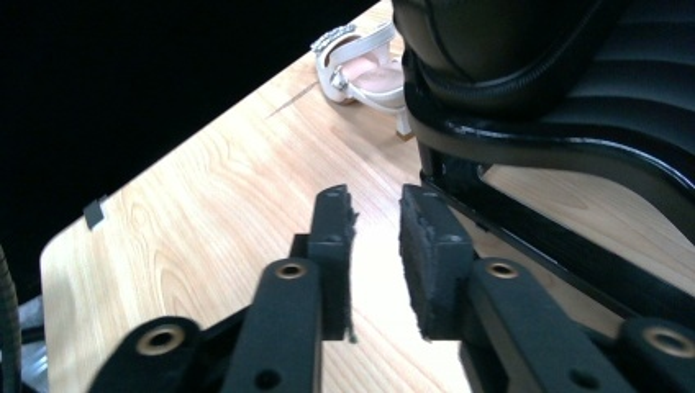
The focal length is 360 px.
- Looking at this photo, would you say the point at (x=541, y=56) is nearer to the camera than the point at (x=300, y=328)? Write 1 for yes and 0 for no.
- 0
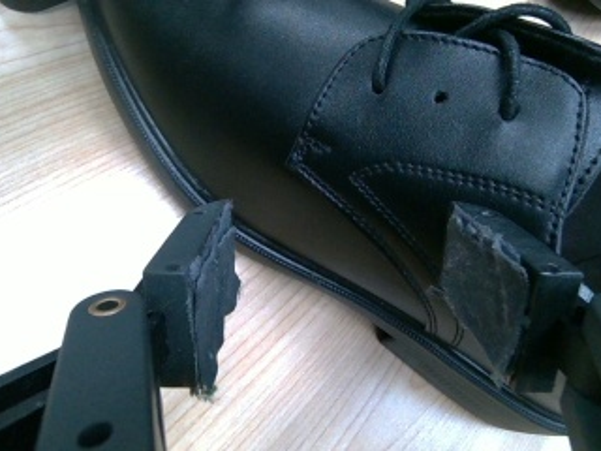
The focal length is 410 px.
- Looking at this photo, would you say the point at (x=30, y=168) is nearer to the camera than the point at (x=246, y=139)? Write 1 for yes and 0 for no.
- 0
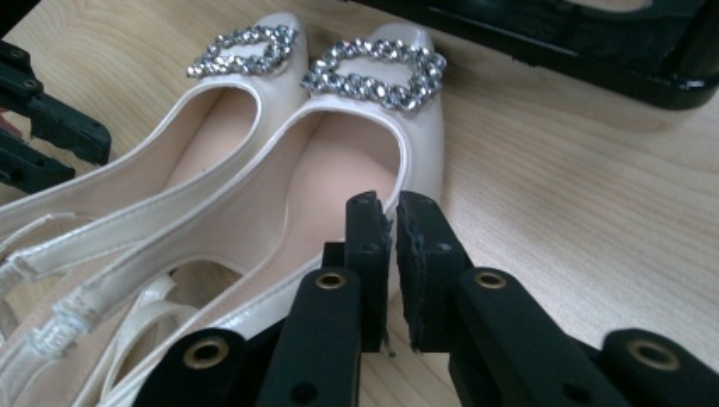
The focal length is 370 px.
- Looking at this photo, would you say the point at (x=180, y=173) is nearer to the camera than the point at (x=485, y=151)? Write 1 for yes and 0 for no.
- 0
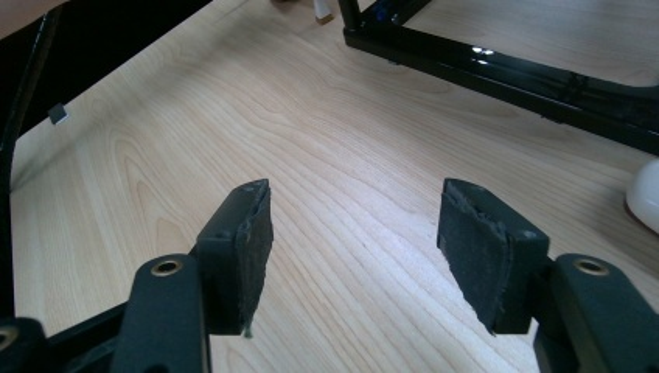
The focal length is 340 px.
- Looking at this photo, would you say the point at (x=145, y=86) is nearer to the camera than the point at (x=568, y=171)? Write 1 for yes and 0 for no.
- 0
